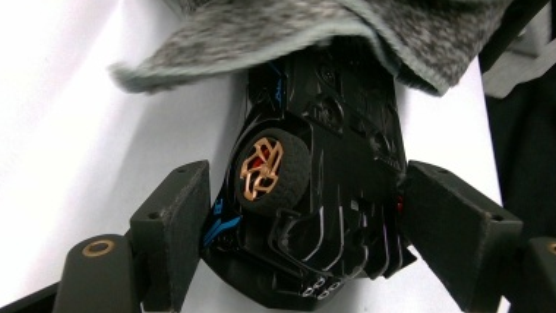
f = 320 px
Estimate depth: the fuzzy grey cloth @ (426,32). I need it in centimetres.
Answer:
It's roughly 11.2 centimetres from the lens.
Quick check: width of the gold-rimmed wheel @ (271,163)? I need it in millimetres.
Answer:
The gold-rimmed wheel @ (271,163): about 17 millimetres.
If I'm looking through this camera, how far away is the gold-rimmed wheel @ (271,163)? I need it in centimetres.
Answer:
It's 7.2 centimetres away.
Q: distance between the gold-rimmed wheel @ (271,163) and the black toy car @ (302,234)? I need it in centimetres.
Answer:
Close to 1.7 centimetres.
